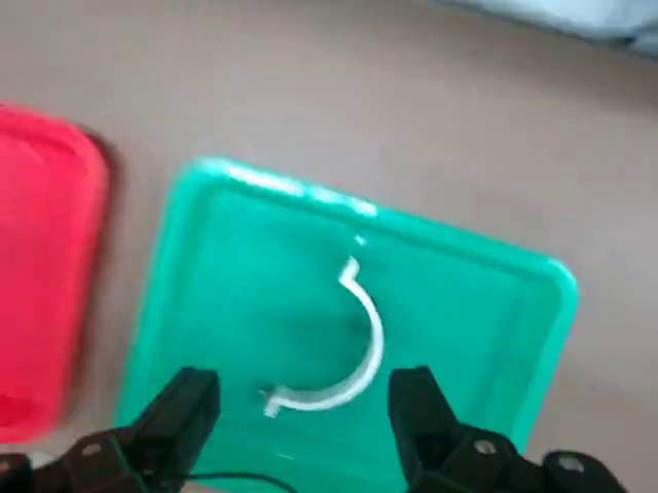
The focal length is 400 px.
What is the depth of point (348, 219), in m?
0.325
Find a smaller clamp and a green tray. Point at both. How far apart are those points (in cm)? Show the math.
Smaller clamp: pixel (376, 340), depth ≈ 32.9 cm
Green tray: pixel (494, 289), depth ≈ 34.0 cm
Difference in the image plane ≈ 11.0 cm
Depth difference = 34.0 − 32.9 = 1.1 cm
Distance = √(difference in the image plane² + depth difference²) = √(11.0² + 1.1²) = 11.1 cm
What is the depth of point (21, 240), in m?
0.325
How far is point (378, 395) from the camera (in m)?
0.348
